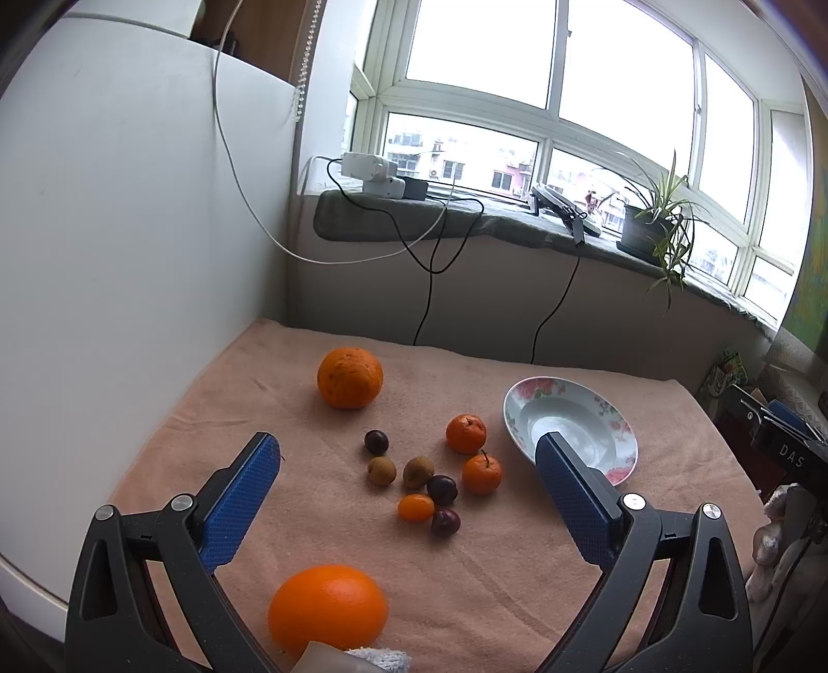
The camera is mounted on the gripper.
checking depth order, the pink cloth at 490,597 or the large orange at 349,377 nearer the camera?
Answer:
The pink cloth
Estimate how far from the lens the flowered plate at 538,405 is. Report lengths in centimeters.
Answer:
Approx. 36.8 cm
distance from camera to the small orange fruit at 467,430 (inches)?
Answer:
Approx. 11.8 in
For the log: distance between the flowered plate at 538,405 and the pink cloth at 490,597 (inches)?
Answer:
Approx. 9.6 in
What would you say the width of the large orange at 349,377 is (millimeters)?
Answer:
Approx. 70 mm
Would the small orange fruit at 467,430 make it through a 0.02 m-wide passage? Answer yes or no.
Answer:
No
